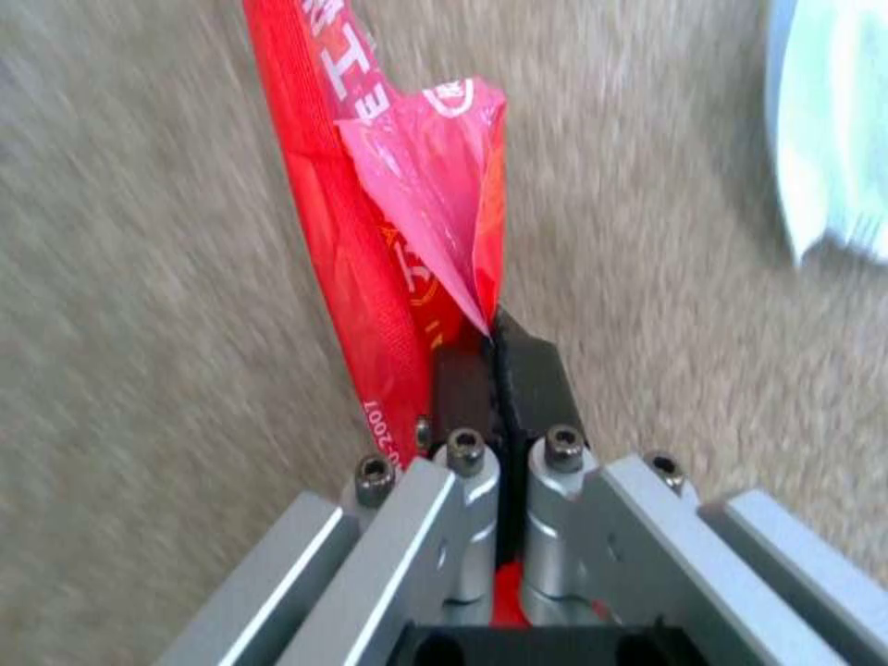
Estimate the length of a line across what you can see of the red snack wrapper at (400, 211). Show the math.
Physical size ≈ 6.0 cm
Edges: (305, 238), (505, 183)
Apparent size = √((505 - 305)² + (238 - 183)²) = 207 px
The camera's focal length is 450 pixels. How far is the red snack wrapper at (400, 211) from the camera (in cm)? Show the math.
Depth = focal length × physical size / apparent size = 450 × 6.0 / 207 = 13.0 cm
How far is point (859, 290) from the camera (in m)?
0.17
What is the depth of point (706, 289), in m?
0.17
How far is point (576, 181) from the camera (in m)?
0.17
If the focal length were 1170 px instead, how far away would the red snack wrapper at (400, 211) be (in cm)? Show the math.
Depth = focal length × physical size / apparent size = 1170 × 6.0 / 207 = 33.9 cm
